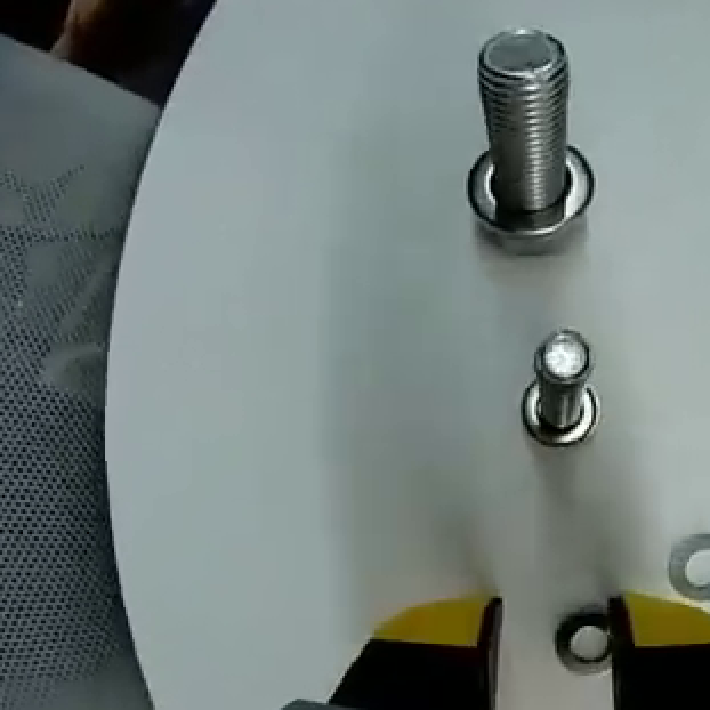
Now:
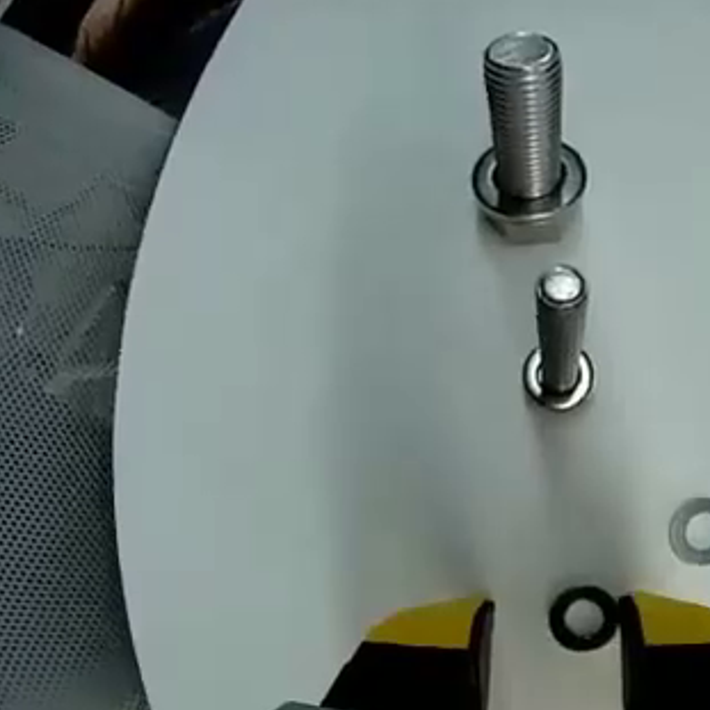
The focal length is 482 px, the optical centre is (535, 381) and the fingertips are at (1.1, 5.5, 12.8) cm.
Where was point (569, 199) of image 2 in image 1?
[574, 211]
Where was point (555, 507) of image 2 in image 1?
[556, 540]
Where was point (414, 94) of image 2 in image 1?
[409, 81]
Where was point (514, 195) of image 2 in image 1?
[514, 208]
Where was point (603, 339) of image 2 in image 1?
[608, 360]
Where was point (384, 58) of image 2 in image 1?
[378, 39]
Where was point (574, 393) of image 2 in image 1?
[576, 428]
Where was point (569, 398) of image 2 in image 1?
[571, 432]
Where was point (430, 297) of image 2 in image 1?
[423, 312]
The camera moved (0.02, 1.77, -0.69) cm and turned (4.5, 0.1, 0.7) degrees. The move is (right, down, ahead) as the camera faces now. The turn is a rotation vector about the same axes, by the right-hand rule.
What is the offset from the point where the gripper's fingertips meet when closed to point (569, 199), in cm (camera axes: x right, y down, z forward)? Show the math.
In image 1: (574, 211)
Lens distortion: small
Without the rotation = (574, 211) rotated by (-4.5, -0.1, -0.7) degrees = (570, 252)
Shift in y = 252 - 199 = 53 px
Pixels from centre = 252 - 381 = -129 px
Depth = (focal length × move down - pixels from centre × move ahead) / shift = (482 × 1.77 - (-129) × (-0.69)) / 53 = (853.14 - 89.01) / 53 = 764.13 / 53 = 14.4 cm
Right of the camera ≈ 1.1 cm
Down from the camera ≈ -5.7 cm
Offset = (right, down, depth) - fingertips = (1.1, -5.7, 14.4) - (1.1, 5.5, 12.8) = (0.0, -11.2, 1.6) cm
Between the fingers? no
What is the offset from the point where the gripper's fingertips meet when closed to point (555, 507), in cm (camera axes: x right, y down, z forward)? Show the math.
In image 1: (556, 540)
Lens distortion: small
Without the rotation = (556, 540) rotated by (-4.5, -0.1, -0.7) degrees = (558, 583)
Shift in y = 583 - 507 = 76 px
Pixels from centre = 583 - 381 = 202 px
Depth = (focal length × move down - pixels from centre × move ahead) / shift = (482 × 1.77 - 202 × (-0.69)) / 76 = (853.14 - (-139.38)) / 76 = 992.52 / 76 = 13.1 cm
Right of the camera = (x - centre x) × depth / focal length = (555 - 535) × 13.1 / 482 = 0.5 cm
Down from the camera = (y - centre y) × depth / focal length = (507 - 381) × 13.1 / 482 = 3.4 cm
Offset = (right, down, depth) - fingertips = (0.5, 3.4, 13.1) - (1.1, 5.5, 12.8) = (-0.6, -2.1, 0.3) cm
Between the fingers? no
